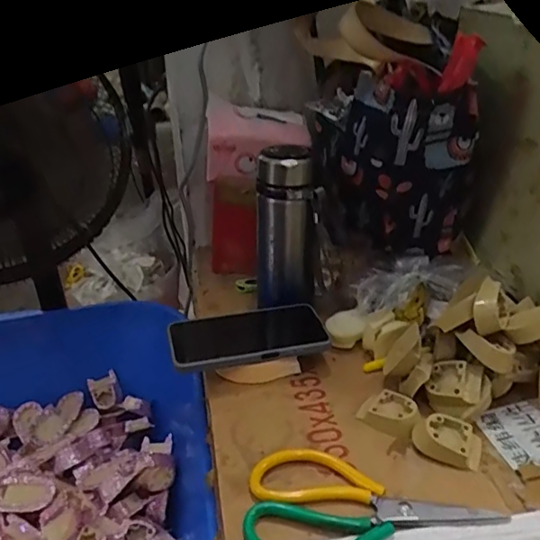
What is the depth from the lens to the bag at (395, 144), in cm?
60.4
